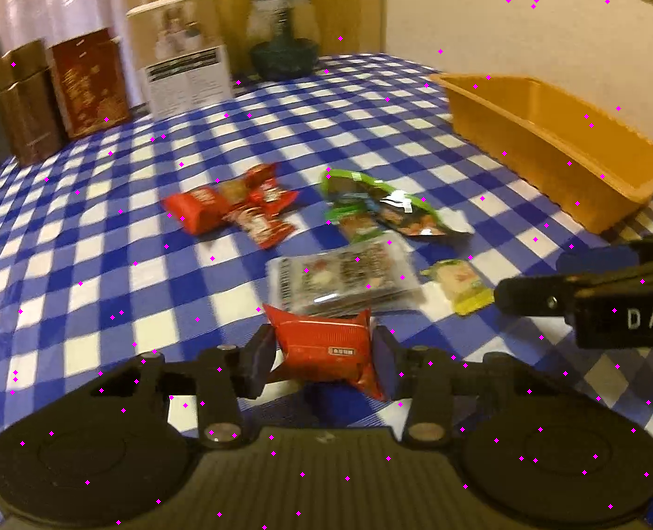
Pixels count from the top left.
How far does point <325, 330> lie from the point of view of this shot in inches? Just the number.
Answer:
5.7
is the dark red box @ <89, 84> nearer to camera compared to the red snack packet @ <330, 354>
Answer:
no
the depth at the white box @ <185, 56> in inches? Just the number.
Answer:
16.0
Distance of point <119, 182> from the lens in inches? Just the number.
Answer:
12.6
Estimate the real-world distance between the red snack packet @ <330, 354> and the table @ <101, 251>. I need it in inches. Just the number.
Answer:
8.5
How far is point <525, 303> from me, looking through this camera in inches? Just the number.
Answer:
5.6
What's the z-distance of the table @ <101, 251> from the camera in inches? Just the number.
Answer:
9.5
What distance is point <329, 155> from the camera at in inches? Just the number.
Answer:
13.1
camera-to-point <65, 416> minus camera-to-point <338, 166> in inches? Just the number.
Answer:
-10.3
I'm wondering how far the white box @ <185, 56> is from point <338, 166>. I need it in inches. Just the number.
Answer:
12.2
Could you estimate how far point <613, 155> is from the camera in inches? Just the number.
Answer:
11.9
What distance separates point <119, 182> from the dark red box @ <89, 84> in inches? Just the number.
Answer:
9.1
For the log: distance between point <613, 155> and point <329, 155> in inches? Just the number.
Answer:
13.9
